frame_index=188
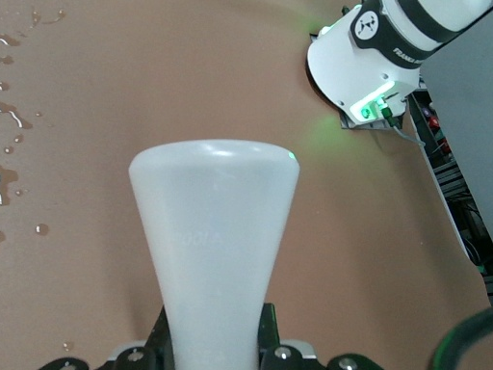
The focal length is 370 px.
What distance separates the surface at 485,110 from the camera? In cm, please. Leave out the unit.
115.4
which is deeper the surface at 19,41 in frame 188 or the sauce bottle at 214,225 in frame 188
surface at 19,41 in frame 188
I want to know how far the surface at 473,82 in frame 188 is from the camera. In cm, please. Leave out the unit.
117.5
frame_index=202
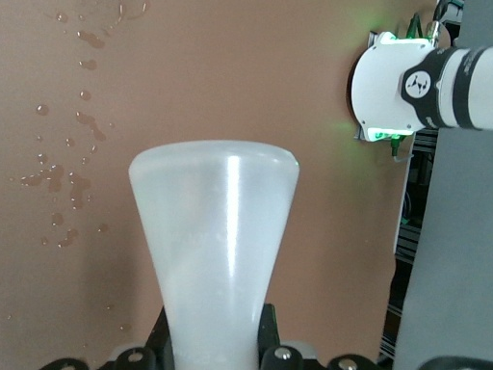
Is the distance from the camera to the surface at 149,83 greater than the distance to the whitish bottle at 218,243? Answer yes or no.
yes
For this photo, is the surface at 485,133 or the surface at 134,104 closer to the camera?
surface at 134,104
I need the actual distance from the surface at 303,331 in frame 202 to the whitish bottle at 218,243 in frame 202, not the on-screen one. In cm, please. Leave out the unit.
65.1
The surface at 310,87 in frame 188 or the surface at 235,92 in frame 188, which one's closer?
surface at 235,92 in frame 188
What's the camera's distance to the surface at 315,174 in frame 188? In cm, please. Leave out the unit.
53.2
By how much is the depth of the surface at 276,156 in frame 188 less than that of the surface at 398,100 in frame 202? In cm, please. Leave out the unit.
44.9
